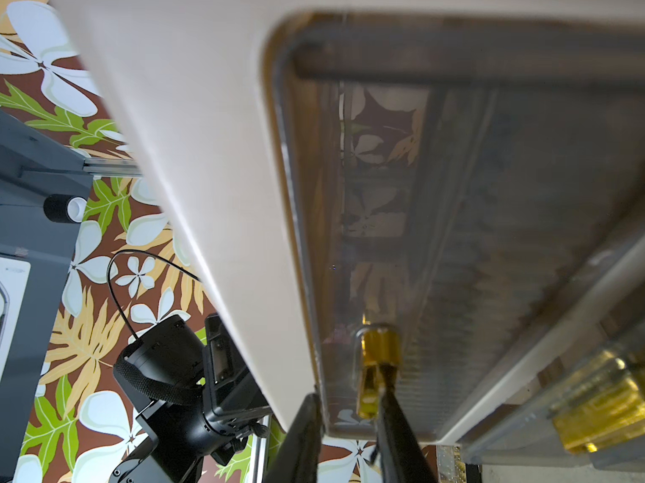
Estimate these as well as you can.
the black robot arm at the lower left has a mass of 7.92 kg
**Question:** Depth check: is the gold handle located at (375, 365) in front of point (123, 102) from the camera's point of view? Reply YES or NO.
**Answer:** NO.

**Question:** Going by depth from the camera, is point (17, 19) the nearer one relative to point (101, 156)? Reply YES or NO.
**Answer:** YES.

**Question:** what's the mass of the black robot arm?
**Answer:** the black robot arm has a mass of 7.92 kg.

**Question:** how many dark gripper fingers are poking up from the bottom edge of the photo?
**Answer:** two fingers

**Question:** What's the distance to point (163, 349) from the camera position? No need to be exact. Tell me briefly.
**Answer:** Looks like 28 centimetres.

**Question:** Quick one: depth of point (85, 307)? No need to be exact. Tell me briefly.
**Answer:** 76 centimetres from the camera.

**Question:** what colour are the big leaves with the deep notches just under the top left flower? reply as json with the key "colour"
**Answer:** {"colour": "green"}

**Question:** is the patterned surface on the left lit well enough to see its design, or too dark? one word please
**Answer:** lit

